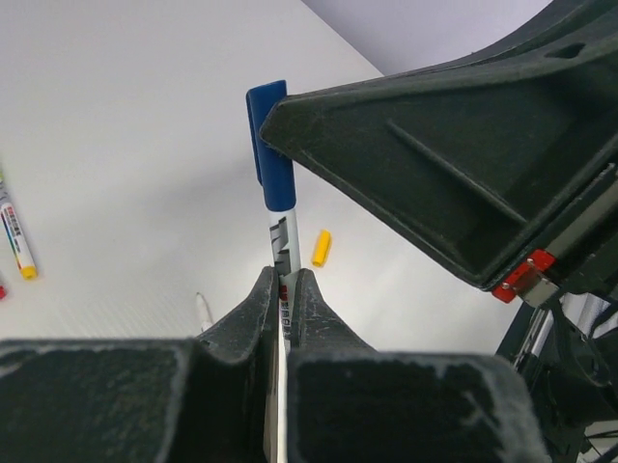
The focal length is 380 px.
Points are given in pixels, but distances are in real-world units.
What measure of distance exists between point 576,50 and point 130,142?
0.398m

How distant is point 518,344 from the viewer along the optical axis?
44.2 cm

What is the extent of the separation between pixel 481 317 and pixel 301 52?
46.2cm

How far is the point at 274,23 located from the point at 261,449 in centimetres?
65.4

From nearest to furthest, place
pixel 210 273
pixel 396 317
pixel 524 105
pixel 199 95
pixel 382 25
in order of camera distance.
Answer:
pixel 524 105 → pixel 210 273 → pixel 396 317 → pixel 199 95 → pixel 382 25

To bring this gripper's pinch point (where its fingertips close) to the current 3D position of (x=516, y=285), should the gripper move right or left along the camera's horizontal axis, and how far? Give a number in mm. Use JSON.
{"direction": "right", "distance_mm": 60}

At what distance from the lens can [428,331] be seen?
0.405 metres

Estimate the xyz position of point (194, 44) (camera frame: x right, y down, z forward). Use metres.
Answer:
(-0.154, -0.257, 0.509)

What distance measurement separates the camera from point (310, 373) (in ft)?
0.107

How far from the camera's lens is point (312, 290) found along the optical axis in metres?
0.118

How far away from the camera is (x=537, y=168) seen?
0.107m

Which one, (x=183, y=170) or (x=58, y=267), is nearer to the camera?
(x=58, y=267)

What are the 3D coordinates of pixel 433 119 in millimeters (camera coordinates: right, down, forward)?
(35, -32, 104)

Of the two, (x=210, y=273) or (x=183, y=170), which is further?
(x=183, y=170)

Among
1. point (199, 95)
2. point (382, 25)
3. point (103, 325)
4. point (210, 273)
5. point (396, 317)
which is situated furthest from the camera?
point (382, 25)

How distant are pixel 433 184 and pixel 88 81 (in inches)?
17.46

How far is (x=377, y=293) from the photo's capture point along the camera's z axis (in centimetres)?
40.7

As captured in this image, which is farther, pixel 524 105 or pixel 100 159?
pixel 100 159

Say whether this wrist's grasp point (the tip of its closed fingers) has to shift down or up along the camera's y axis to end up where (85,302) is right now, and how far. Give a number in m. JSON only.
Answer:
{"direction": "down", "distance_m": 0.037}

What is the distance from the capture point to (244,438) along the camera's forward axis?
0.061 m

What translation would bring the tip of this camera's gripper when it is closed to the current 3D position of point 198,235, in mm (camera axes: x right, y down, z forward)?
(-108, -17, 220)

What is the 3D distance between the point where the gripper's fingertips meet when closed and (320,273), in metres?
0.247

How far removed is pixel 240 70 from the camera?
0.515 m

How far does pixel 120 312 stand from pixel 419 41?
590 millimetres

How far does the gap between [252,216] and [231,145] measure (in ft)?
0.326

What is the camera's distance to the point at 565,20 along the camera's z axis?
0.110 metres

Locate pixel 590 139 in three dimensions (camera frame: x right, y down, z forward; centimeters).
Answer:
(7.5, -2.5, 10.0)
